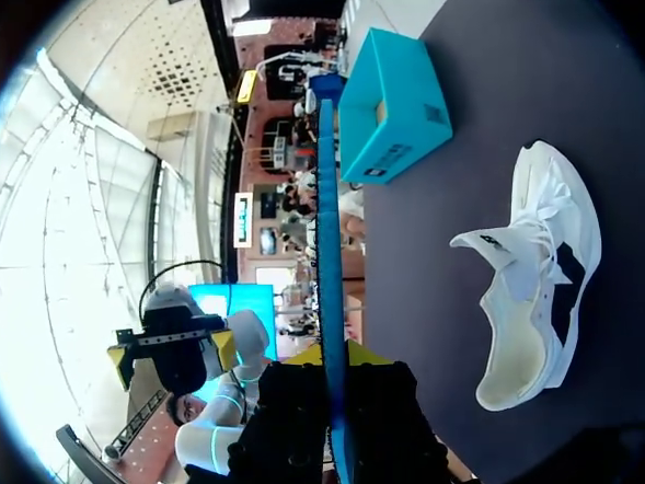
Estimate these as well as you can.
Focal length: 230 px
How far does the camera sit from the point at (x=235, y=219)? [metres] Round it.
6.48 m, roughly.
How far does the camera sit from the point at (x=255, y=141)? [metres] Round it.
6.37 m, roughly.
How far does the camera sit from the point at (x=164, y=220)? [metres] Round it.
5.04 m, roughly.
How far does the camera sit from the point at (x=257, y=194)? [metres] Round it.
6.58 m, roughly.
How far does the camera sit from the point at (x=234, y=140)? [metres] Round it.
6.41 m, roughly.
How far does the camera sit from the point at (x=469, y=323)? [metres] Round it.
0.32 m, roughly.
